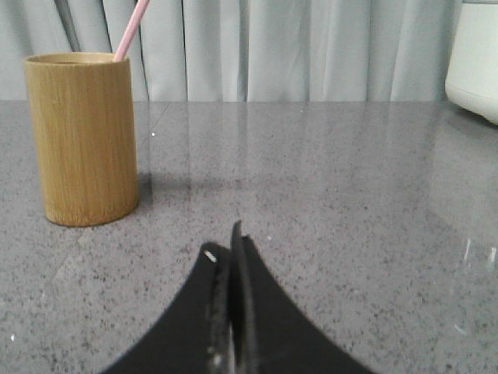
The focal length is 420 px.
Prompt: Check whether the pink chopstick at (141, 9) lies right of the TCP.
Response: No.

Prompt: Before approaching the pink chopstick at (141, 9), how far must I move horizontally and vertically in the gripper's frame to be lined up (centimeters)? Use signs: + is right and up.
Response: [-6.6, 6.1]

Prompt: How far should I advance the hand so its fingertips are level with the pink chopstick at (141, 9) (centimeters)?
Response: 24.8

